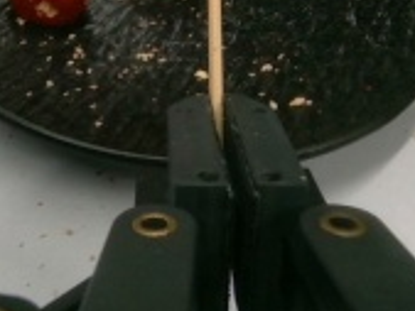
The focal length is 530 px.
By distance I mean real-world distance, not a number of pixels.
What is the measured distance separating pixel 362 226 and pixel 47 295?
0.321 feet

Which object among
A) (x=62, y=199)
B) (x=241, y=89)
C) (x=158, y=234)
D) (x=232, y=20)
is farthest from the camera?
(x=232, y=20)

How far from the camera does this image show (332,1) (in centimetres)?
21.8

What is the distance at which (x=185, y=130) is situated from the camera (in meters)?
0.095

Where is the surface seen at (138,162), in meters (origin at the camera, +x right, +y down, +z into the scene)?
(-0.019, 0.002, 0.146)

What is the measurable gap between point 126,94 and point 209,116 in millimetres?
75

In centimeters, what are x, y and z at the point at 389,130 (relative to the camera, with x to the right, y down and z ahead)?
(6.4, -0.9, 19.6)

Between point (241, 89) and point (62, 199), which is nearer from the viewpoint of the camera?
point (62, 199)

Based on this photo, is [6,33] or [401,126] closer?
[6,33]

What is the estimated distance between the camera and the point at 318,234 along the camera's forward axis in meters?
0.071

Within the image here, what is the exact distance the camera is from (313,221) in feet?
0.242

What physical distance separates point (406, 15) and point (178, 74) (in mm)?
93

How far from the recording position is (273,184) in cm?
7.7

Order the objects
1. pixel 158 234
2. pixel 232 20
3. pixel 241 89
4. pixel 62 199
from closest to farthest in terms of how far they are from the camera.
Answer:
pixel 158 234 → pixel 62 199 → pixel 241 89 → pixel 232 20

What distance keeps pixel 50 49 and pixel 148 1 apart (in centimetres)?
4.9

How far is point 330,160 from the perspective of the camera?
18.4 centimetres

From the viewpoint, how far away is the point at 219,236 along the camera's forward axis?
81 millimetres

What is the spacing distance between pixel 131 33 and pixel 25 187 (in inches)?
2.76

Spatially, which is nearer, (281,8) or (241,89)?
(241,89)

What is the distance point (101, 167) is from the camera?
0.553 ft

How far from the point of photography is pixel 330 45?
201 mm

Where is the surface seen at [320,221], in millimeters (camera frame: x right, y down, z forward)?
(15, 9, 74)
